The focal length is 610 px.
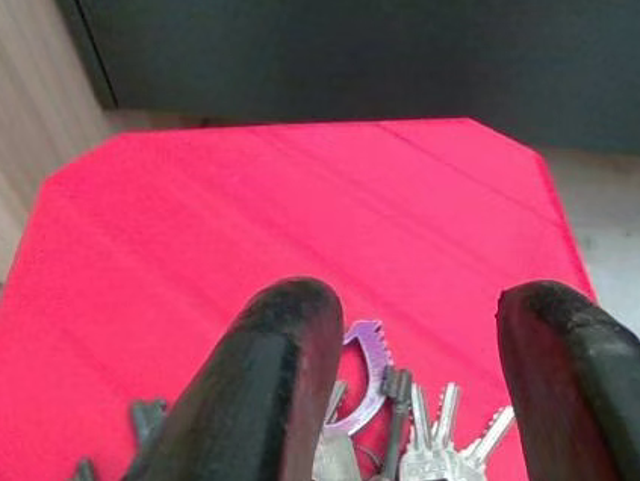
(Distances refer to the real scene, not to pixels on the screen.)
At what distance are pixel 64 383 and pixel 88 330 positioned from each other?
24mm

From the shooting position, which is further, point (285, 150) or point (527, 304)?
point (285, 150)

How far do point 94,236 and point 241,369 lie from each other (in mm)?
242

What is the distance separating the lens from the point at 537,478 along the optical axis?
0.080 metres

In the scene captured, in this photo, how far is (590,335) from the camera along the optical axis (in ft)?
0.225

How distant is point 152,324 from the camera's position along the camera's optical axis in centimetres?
25.6

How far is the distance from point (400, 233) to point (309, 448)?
0.208 m

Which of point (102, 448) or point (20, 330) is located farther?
point (20, 330)

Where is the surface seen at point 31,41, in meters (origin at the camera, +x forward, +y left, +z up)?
(0.595, 0.259, 0.178)

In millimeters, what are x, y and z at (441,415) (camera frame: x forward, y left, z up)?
(213, -43, -63)

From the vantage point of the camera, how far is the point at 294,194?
29.6cm

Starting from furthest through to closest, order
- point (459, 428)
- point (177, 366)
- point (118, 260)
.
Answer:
point (118, 260)
point (177, 366)
point (459, 428)

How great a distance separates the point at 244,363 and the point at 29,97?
0.609 metres

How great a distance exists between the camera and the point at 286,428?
6.2 cm

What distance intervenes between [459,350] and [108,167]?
0.195 m

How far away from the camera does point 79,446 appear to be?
225mm

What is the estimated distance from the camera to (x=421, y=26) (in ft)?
1.867

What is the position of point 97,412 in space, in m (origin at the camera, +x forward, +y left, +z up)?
(0.233, 0.082, -0.064)

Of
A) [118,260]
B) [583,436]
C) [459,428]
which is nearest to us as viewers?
[583,436]

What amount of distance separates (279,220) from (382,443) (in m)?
0.118

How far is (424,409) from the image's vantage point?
0.701 ft

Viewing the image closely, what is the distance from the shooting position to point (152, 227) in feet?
0.951

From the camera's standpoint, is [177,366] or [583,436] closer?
[583,436]
